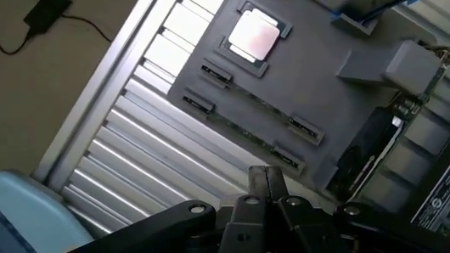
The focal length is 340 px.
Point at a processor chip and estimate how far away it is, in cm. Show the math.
Location: (254, 35)
Edges: (244, 52), (265, 15)
Size in pixels = sqrt((265 - 244)^2 + (52 - 15)^2) = 43 px
Physical size ≈ 4.3 cm
Depth = focal length * physical size / size in pixels = 340 * 4.3 / 43 = 34.0 cm
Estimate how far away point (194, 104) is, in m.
0.33
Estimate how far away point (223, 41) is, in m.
0.34
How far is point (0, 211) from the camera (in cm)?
32.6
